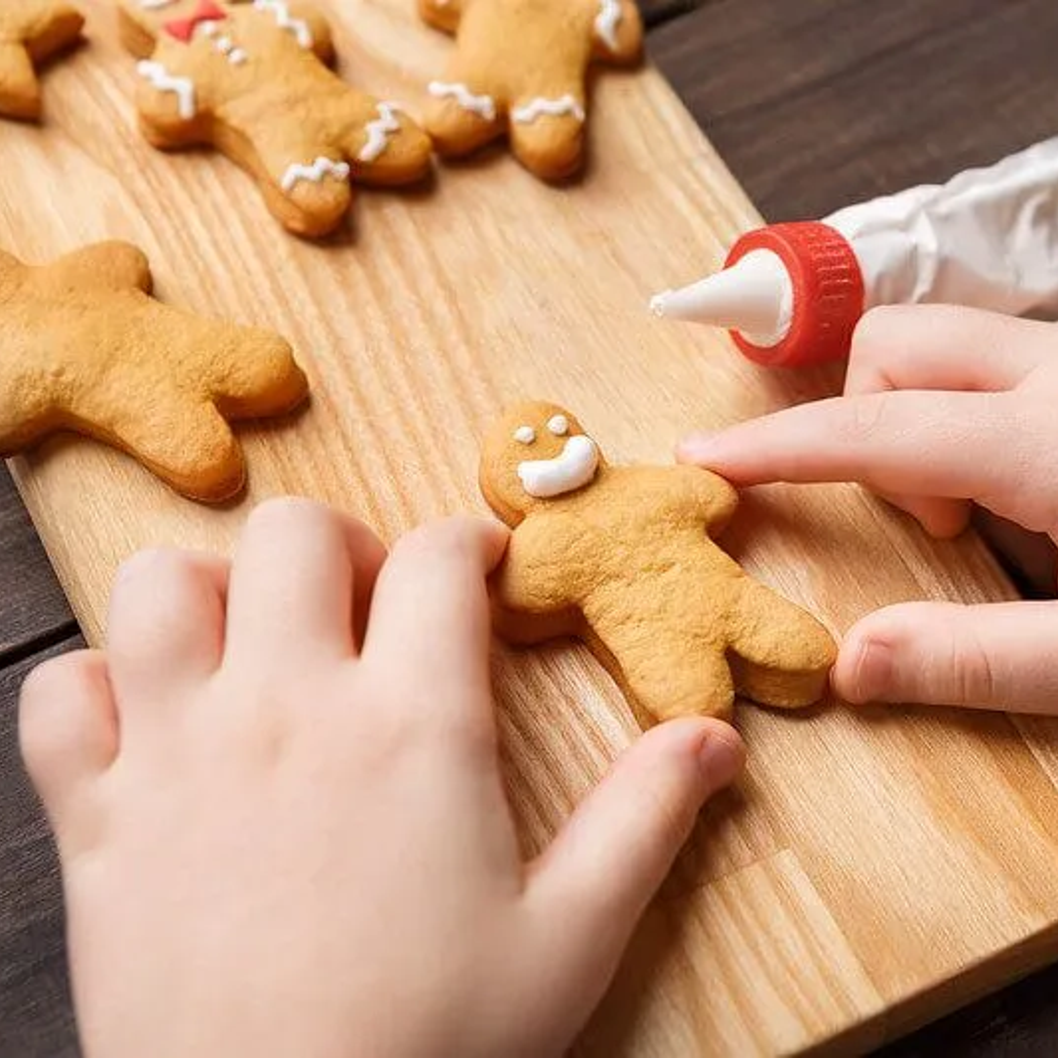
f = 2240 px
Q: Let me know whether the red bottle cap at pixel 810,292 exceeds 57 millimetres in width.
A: no
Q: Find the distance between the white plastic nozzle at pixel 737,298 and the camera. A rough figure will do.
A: about 387 millimetres
